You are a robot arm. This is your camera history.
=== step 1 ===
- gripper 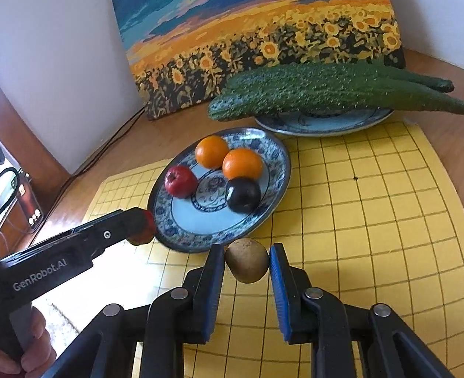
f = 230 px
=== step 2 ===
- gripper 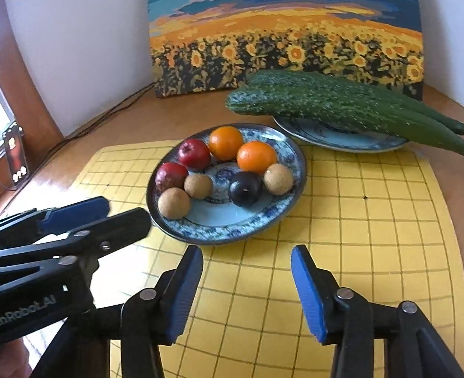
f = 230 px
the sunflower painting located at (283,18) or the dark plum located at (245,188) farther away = the sunflower painting
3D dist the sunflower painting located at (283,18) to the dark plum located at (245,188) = 297 mm
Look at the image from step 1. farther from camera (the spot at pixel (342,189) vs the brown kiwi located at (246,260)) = the spot at pixel (342,189)
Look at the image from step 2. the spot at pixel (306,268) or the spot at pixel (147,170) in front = the spot at pixel (306,268)
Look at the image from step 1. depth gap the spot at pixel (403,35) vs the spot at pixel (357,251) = 133 mm
